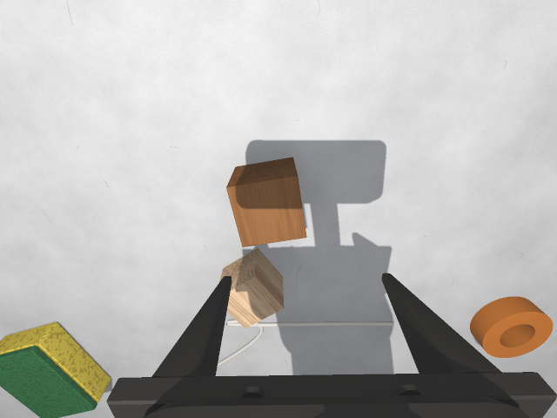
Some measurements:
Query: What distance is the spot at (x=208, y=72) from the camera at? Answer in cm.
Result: 17.3 cm
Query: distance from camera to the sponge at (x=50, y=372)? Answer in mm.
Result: 249 mm
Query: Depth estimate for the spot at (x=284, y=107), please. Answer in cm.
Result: 18.3 cm
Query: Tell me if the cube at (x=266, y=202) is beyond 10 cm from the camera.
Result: yes
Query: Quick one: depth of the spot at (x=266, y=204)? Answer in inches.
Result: 6.5 in
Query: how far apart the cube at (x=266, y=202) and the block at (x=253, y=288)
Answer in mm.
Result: 74 mm
